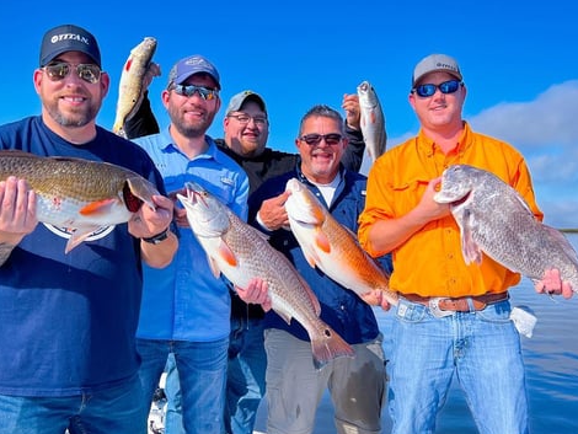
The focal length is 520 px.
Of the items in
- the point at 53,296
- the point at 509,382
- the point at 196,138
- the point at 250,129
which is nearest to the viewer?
the point at 53,296

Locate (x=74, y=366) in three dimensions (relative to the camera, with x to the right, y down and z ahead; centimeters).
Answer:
(-115, 80, 266)

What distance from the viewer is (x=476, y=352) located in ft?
11.7

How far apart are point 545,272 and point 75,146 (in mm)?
3171

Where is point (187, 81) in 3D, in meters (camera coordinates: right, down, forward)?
(-0.85, -1.12, 4.32)

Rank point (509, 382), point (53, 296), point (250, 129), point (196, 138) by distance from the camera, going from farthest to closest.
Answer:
1. point (250, 129)
2. point (196, 138)
3. point (509, 382)
4. point (53, 296)

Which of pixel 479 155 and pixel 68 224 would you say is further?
pixel 479 155

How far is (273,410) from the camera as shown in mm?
4199

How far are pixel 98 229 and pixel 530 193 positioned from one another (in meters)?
3.01

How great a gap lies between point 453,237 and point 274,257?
4.39 feet

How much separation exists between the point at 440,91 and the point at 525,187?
92 cm

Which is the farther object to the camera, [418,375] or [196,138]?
[196,138]

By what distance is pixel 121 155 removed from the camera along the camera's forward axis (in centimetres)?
322

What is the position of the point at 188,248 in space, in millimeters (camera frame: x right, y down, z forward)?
(-808, 257, 4126)

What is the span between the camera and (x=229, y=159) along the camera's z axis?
15.0 feet

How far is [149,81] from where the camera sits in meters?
5.97

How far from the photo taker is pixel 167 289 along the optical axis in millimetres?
3946

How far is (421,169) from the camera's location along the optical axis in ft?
12.8

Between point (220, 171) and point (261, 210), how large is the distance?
53 centimetres

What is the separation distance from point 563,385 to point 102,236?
10.8m

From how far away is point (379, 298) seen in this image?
435 cm

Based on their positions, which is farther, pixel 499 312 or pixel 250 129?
pixel 250 129

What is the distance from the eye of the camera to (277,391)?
4213 millimetres
